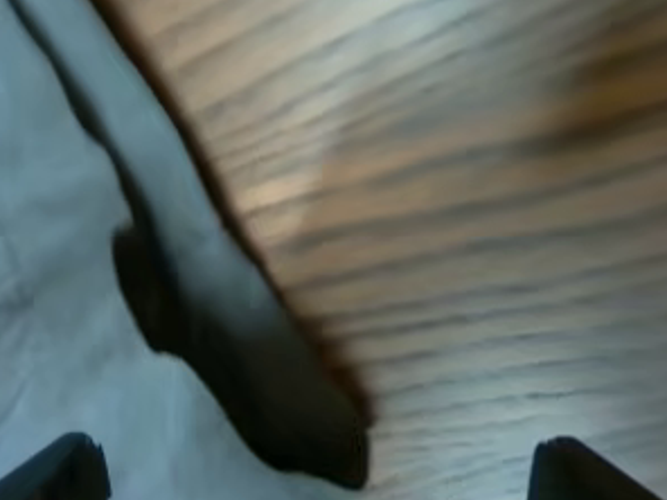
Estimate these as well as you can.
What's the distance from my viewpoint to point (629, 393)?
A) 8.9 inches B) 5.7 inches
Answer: B
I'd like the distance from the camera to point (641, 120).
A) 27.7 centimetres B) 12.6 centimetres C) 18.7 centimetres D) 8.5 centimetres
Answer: B
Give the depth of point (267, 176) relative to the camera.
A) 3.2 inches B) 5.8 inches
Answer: B
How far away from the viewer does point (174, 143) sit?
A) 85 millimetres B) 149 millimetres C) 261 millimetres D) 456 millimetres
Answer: B
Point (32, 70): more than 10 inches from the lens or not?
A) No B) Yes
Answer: A
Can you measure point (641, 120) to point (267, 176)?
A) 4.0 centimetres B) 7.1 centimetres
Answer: B
